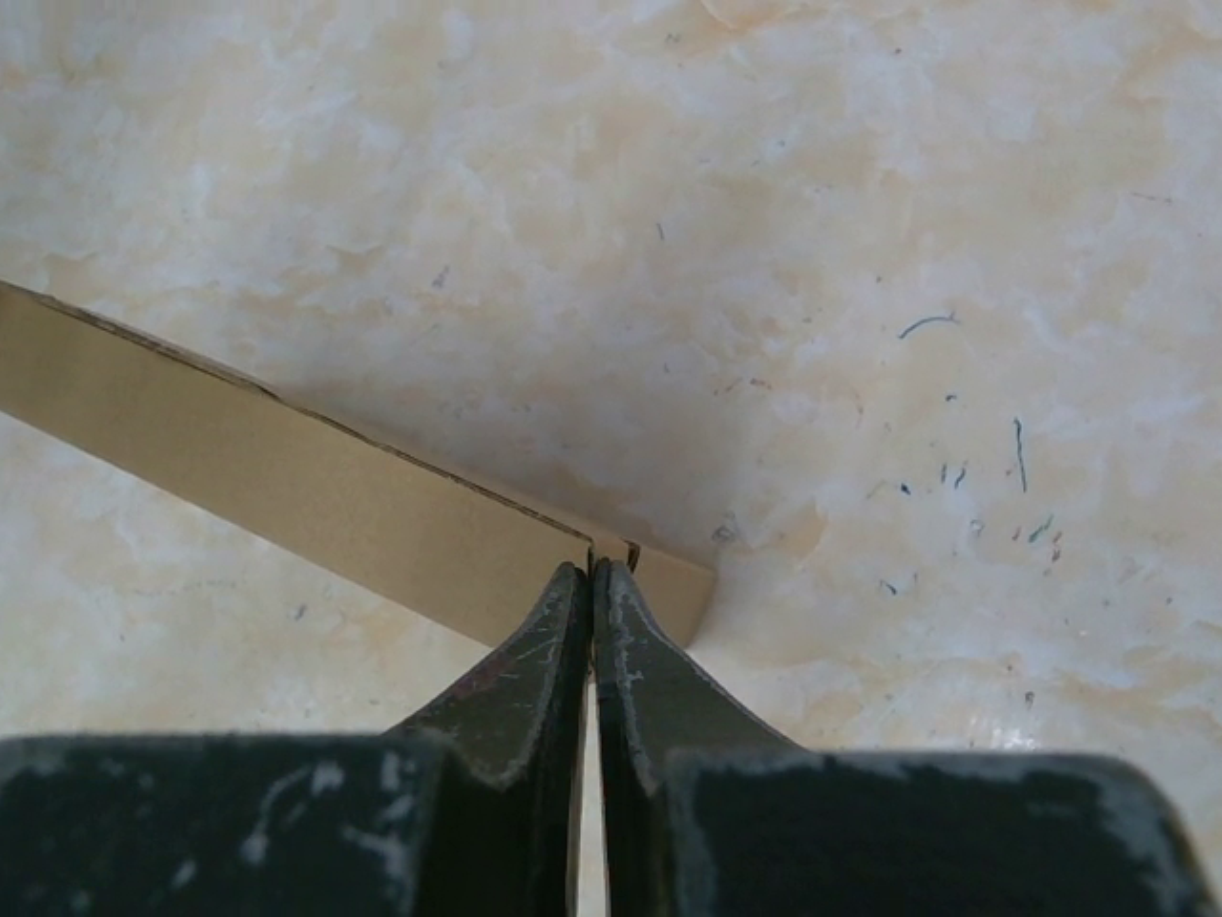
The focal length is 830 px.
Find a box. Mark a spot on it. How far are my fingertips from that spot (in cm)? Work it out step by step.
Where the fingertips would meet: pixel (593, 578), depth ≈ 14.9 cm
Box: pixel (455, 545), depth ≈ 17.6 cm
Ahead = object depth − fingertip depth = 17.6 − 14.9 = 2.7 cm
Right of the fingertips ≈ -3.0 cm
Down from the fingertips ≈ -0.3 cm
Straight-line distance = √(ahead² + right² + down²) = √(2.7² + (-3.0)² + (-0.3)²) = 4.0 cm
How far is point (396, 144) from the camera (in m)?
0.35
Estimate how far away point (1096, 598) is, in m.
0.26
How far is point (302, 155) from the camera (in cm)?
36.3
